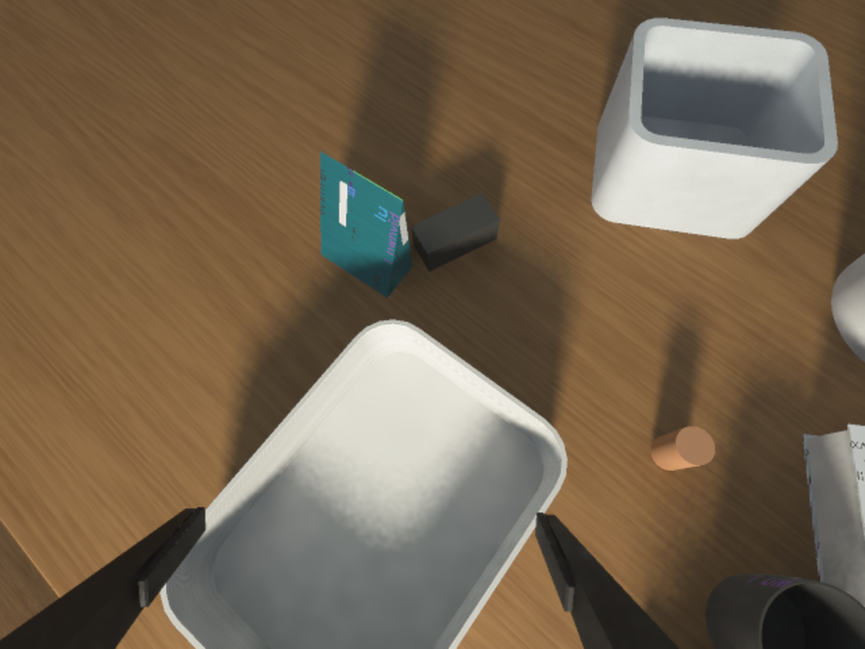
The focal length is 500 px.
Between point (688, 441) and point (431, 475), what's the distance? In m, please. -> 0.119
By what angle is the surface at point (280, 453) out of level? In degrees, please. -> 90
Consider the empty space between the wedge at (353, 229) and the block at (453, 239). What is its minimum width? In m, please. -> 0.007
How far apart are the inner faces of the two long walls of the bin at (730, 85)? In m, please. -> 0.072
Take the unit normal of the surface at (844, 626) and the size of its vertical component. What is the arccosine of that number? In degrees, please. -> 88
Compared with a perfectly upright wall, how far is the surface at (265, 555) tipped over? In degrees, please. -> 90
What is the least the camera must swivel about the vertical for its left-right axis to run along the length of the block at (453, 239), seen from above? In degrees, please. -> 28
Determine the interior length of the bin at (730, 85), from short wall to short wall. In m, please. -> 0.084
